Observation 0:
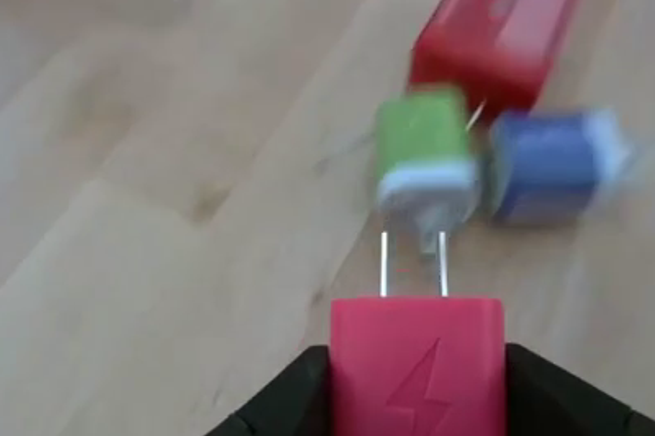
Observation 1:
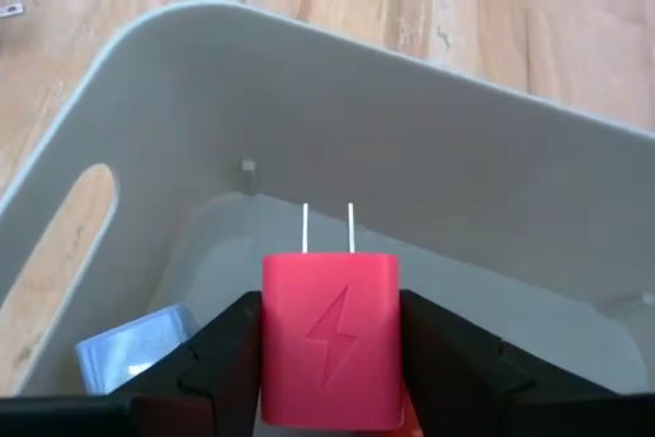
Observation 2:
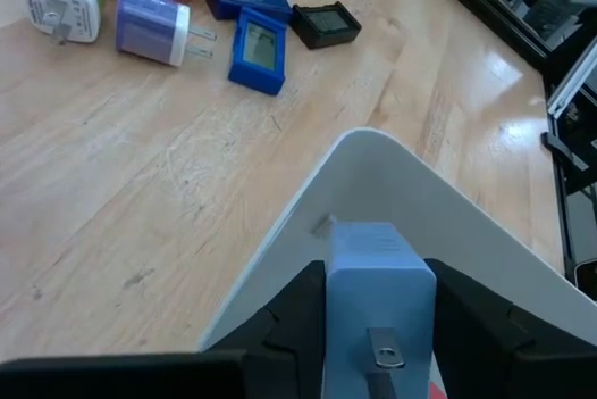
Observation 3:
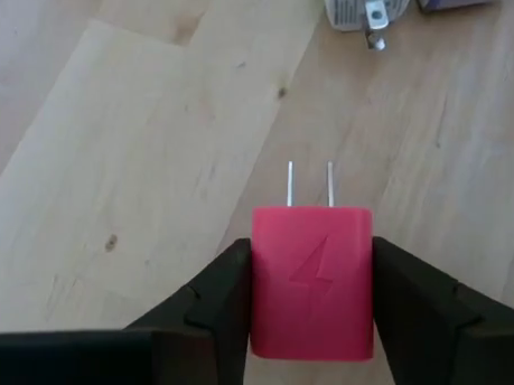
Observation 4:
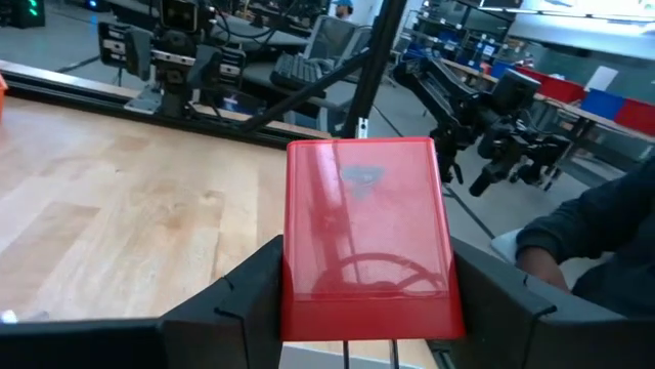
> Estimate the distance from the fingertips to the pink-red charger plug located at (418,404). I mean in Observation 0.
1.9cm
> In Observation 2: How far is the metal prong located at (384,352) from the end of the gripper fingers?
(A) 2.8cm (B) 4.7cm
A
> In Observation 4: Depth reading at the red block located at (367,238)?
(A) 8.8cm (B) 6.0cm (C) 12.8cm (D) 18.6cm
A
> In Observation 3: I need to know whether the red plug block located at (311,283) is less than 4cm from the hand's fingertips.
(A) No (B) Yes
B
